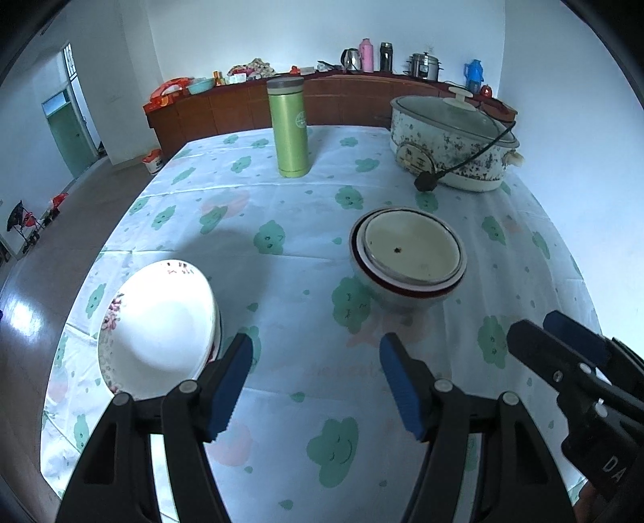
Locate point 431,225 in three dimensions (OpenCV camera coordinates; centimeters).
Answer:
(13.3, -5.7, 25.6)

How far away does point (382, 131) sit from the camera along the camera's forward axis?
0.56 m

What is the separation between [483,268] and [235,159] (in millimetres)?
539

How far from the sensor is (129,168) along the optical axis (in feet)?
8.52

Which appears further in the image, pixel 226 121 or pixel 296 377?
pixel 226 121

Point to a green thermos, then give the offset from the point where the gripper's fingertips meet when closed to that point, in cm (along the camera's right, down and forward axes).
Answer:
[289,129], offset (-4.3, -27.8, 22.7)

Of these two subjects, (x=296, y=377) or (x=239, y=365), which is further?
(x=296, y=377)

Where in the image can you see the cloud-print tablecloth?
(282, 290)

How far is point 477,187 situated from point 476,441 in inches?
16.38

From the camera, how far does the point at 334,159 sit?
1.530ft

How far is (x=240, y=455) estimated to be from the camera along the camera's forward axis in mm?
180

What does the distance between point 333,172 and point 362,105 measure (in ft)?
5.86

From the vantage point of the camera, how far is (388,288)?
8.27 inches

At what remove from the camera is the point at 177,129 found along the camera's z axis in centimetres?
192.2

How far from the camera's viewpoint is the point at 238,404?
211mm

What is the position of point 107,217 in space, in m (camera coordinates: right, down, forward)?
(-2.276, -0.635, 1.924)

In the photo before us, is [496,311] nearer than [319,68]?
Yes

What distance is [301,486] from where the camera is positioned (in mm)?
161

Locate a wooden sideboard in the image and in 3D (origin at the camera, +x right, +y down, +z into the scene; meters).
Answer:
(342, 101), at (0.228, -1.450, 1.669)

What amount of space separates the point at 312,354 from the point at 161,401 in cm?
18.6

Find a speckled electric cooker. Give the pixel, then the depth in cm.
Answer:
[453,151], 33.0 cm
